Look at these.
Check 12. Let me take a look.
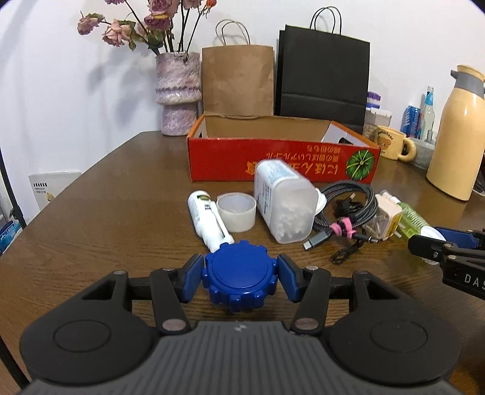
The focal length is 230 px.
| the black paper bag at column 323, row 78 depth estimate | 51.4 centimeters. |
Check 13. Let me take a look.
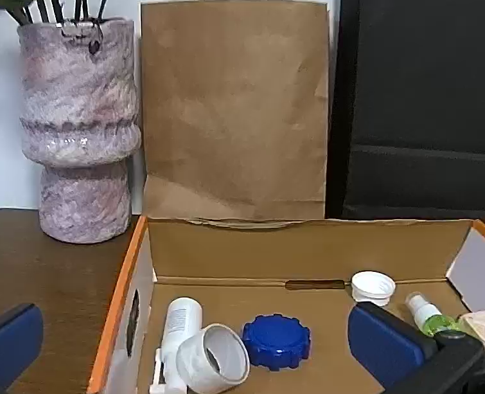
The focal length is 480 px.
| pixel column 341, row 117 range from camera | 50.4 centimeters. |
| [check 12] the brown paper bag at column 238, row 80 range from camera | 56.7 centimeters. |
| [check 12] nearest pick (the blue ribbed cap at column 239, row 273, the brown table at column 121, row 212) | The blue ribbed cap. |
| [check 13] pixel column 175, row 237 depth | 42.8 centimeters. |
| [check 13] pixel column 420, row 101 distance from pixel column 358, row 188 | 11.0 centimeters. |
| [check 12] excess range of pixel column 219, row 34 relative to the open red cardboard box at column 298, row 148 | 21.4 centimeters. |
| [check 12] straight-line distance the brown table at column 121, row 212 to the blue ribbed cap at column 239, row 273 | 21.5 centimeters. |
